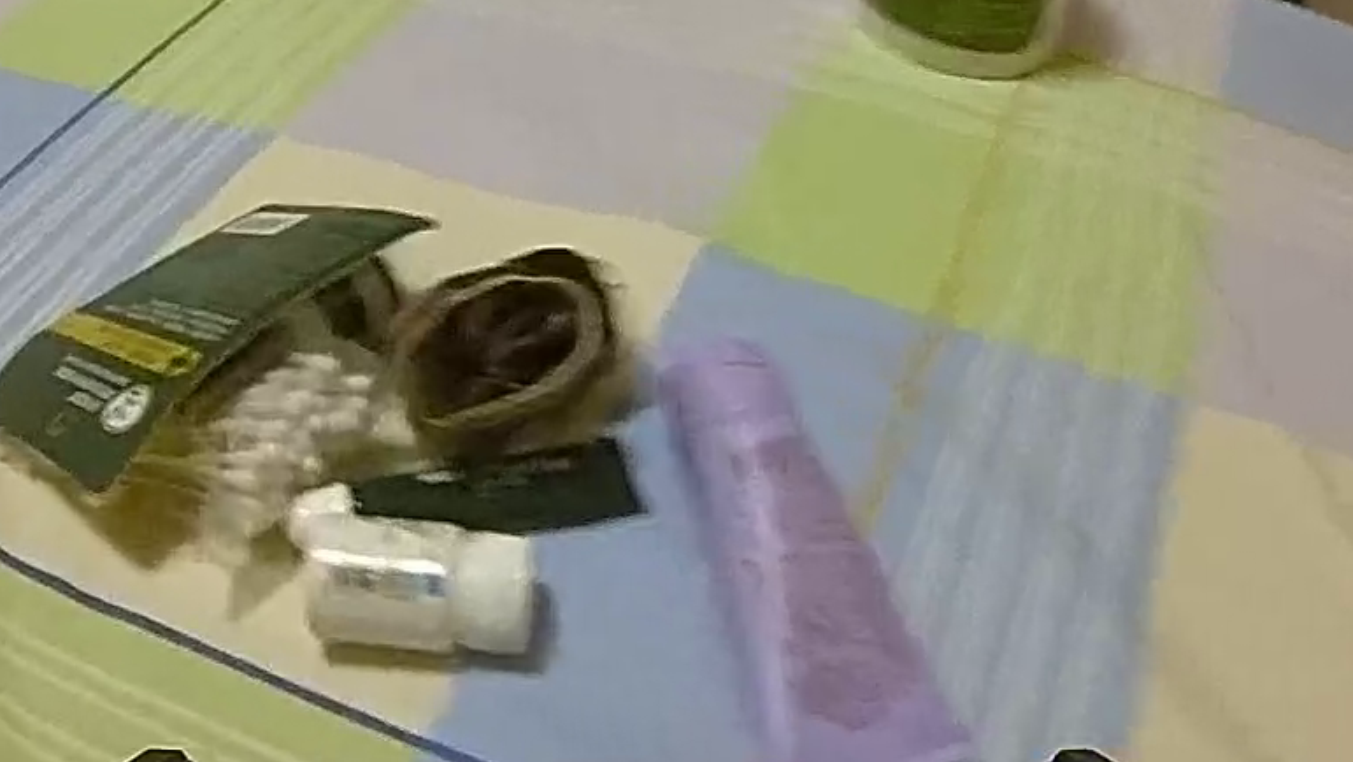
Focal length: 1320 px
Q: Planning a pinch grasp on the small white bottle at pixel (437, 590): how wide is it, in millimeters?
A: 27 mm
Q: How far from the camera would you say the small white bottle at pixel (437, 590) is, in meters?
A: 0.268 m
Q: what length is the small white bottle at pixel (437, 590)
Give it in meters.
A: 0.048 m
